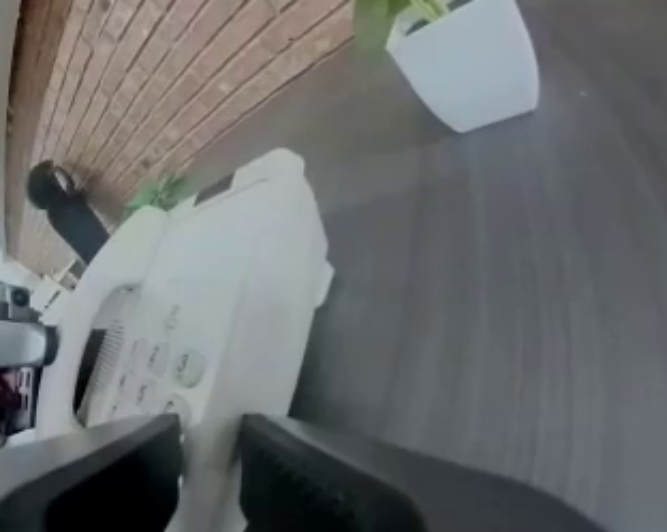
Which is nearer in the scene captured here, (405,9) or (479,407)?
(479,407)

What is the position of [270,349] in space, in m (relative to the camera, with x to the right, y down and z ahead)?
(-0.023, 0.032, 0.121)

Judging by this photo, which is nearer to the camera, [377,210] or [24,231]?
[377,210]

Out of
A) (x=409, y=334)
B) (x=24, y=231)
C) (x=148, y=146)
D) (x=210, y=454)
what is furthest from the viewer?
(x=24, y=231)

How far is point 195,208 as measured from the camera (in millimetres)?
154

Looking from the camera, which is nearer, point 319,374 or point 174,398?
point 174,398

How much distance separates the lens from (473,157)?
17.6cm

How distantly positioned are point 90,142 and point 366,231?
1.164 meters

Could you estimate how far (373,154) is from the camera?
0.785 feet

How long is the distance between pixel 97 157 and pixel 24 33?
512 millimetres

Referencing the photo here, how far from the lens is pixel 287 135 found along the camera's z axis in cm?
39.6

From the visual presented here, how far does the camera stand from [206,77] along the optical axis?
24.98 inches

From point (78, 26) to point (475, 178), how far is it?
3.138 ft

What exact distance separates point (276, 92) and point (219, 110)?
164mm

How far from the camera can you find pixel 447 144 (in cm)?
19.5

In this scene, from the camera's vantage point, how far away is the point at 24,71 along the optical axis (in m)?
0.622

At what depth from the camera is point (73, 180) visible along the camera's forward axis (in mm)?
1078

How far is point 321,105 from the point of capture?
389 mm

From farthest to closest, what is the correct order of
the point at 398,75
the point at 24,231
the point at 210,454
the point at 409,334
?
the point at 24,231 > the point at 398,75 > the point at 409,334 > the point at 210,454

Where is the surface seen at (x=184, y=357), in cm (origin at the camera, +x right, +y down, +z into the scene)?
(-5.6, 3.7, 11.4)

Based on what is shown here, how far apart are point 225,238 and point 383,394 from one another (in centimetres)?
9.0

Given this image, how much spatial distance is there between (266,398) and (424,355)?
62mm

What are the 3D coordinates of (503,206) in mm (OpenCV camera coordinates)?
(77, -25, 146)
